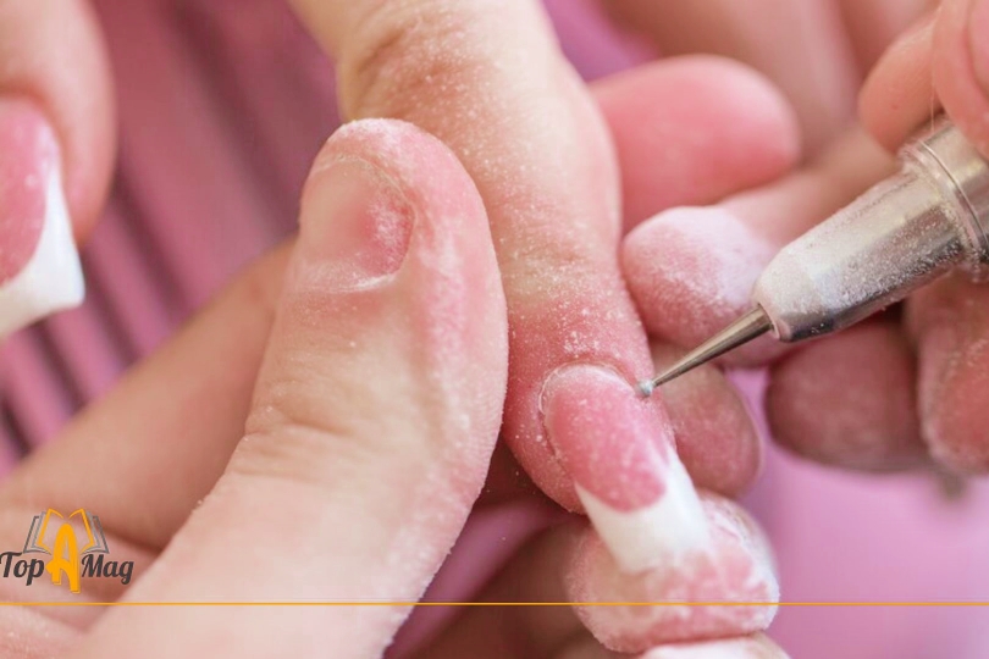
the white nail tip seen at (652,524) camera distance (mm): 155
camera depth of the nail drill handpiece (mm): 166
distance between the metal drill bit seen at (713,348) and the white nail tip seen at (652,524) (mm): 25
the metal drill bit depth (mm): 171
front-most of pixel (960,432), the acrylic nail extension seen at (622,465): acrylic nail extension seen at (622,465)
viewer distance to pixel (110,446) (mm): 199
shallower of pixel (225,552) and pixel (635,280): pixel (225,552)
